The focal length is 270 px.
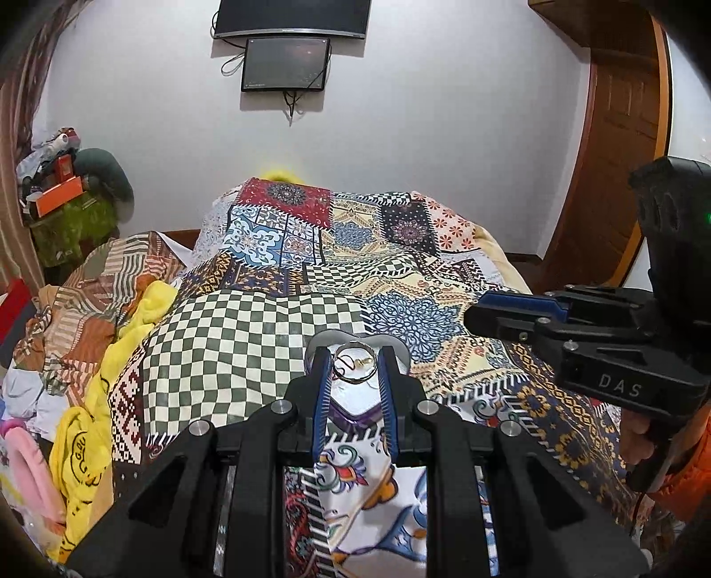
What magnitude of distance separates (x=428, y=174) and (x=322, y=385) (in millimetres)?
1588

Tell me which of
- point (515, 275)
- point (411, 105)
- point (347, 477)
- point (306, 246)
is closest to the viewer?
point (347, 477)

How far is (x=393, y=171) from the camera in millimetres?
1414

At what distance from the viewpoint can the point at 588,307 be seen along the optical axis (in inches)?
4.77

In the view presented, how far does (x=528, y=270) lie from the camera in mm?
1886

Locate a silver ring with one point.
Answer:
[355,380]

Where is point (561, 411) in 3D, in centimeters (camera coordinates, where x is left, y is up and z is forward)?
(-21.3, -12.9, 20.1)

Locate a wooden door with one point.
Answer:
[622,133]

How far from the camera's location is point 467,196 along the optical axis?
1.589 meters

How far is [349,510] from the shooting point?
5.81 inches

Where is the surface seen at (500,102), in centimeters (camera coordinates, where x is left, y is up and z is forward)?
(-88.1, 112.8, 121.8)

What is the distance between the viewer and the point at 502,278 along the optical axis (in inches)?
23.18

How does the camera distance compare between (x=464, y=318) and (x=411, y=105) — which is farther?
(x=411, y=105)

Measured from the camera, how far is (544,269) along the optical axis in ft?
6.074

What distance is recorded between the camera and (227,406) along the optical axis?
201mm

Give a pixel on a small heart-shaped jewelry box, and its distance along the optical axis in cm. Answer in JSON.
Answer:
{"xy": [355, 402], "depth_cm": 21.8}

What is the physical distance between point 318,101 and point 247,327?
4.173ft

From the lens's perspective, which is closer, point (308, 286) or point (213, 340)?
point (213, 340)

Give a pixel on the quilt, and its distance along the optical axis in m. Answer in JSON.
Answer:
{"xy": [249, 338], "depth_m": 0.270}

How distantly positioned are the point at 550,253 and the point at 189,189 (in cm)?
254.8

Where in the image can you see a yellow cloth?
[80,444]

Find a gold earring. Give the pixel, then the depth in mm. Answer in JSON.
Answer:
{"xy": [365, 361], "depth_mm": 257}

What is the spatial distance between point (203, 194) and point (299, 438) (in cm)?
153.3
